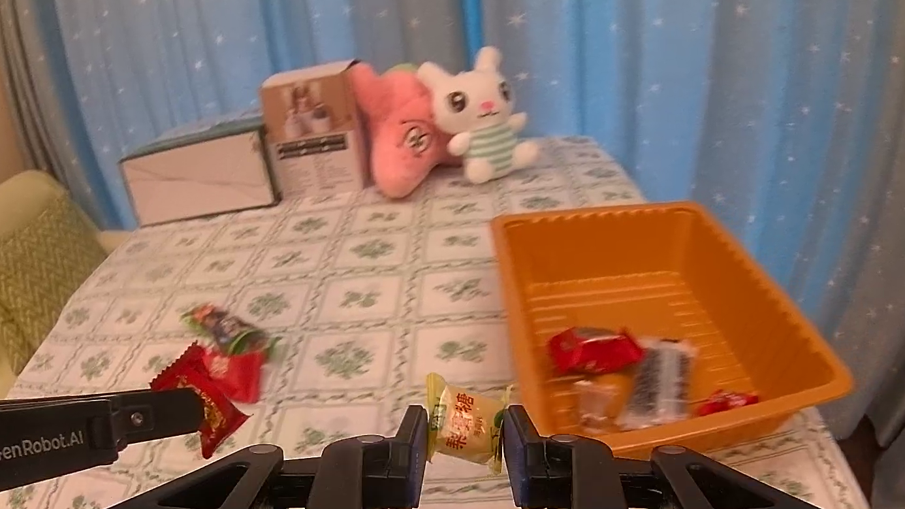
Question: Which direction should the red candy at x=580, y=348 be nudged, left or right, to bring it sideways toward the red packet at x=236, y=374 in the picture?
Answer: Left

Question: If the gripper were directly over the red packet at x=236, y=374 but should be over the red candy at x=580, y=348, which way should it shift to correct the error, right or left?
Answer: Right

